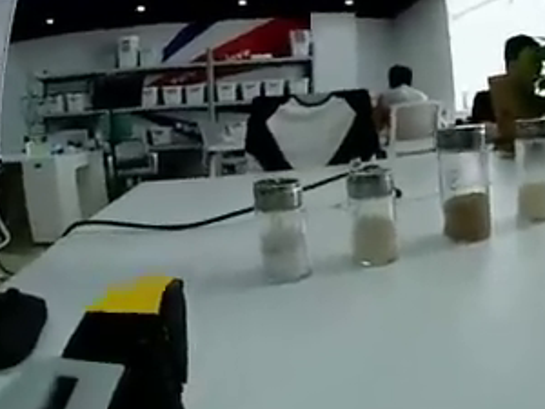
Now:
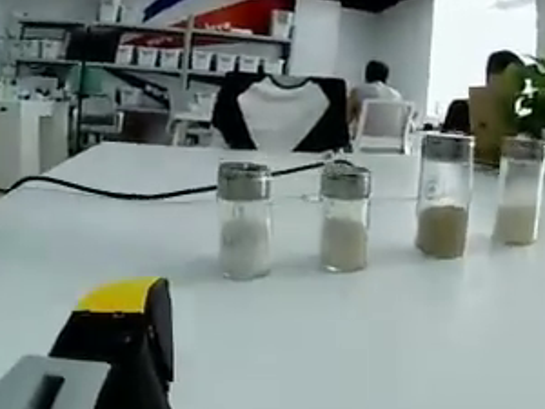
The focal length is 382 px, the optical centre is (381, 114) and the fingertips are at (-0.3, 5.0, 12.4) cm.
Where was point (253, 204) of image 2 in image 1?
[288, 215]
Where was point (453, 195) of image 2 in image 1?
[474, 182]
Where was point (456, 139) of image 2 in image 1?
[467, 129]
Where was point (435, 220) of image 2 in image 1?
[459, 208]
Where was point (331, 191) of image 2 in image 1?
[358, 193]
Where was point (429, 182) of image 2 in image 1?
[450, 173]
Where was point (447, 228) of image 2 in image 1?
[472, 213]
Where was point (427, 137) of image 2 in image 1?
[440, 131]
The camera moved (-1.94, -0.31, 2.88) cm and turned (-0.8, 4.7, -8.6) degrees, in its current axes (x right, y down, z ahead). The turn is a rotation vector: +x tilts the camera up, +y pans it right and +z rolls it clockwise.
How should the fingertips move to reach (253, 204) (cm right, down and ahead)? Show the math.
In image 1: (288, 215)
Lens distortion: too large to triangulate
Depth ~ 27.2 cm
Right of the camera ~ -9.7 cm
Down from the camera ~ 6.8 cm
Offset = (right, down, depth) - fingertips = (-9.7, 6.8, 27.2) - (-0.3, 5.0, 12.4) = (-9.4, 1.8, 14.8) cm
Would closing now pinch that exact spot? no
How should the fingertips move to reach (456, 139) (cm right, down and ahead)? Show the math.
In image 1: (467, 129)
Lens distortion: small
Corrected for the turn = (467, 129) rotated by (0.8, -4.7, 8.6) degrees = (432, 134)
Disparity in x = 432 - 456 = -24 px
Pixels from centre = 432 - 381 = 51 px
Depth = (focal length * move right - pixels from centre * move ahead) / disparity = (382 * (-1.94) - 51 * 2.88) / (-24) = (-741.08 - 146.88) / (-24) = -887.96 / (-24) = 37.0 cm
Right of the camera = (x - centre x) * depth / focal length = (456 - 381) * 37.0 / 382 = 7.3 cm
Down from the camera = (y - centre y) * depth / focal length = (139 - 114) * 37.0 / 382 = 2.4 cm
Offset = (right, down, depth) - fingertips = (7.3, 2.4, 37.0) - (-0.3, 5.0, 12.4) = (7.6, -2.6, 24.6) cm
Would closing now pinch that exact spot? no
